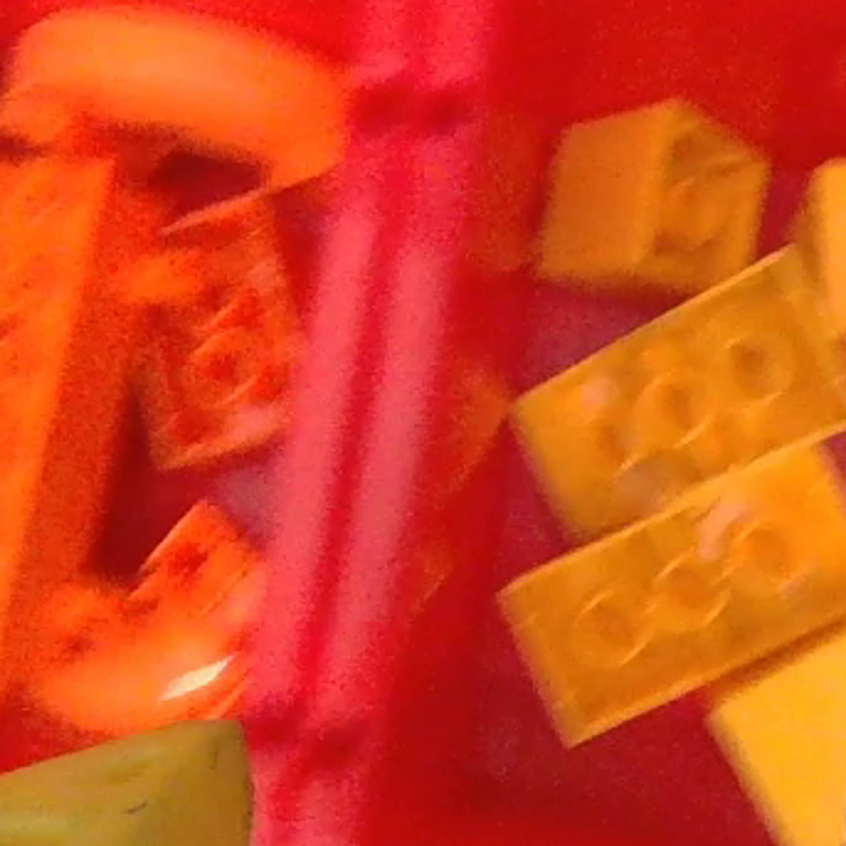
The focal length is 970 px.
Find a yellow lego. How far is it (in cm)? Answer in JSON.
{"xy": [654, 203], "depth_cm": 18.0}
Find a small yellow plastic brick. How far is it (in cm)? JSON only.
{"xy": [758, 558], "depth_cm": 17.9}
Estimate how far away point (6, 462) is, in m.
0.173
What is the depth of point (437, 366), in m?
0.138
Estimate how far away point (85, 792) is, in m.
0.075
